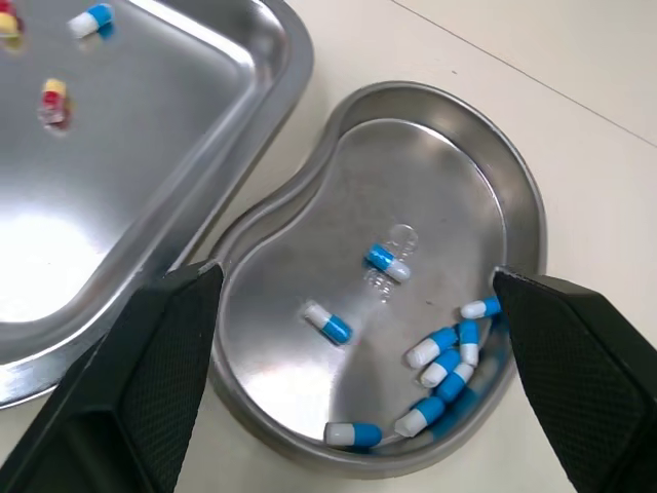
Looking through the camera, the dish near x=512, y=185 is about 20.6 cm away.
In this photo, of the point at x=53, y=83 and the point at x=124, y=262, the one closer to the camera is the point at x=124, y=262.
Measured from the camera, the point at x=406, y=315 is 17.1 cm away.
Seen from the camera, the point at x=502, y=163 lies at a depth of 20.9 cm.
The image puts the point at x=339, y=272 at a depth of 17.0 cm.
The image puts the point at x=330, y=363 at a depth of 15.3 cm.
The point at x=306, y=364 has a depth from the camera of 15.0 cm.
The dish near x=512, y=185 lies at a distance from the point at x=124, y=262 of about 18.5 cm.
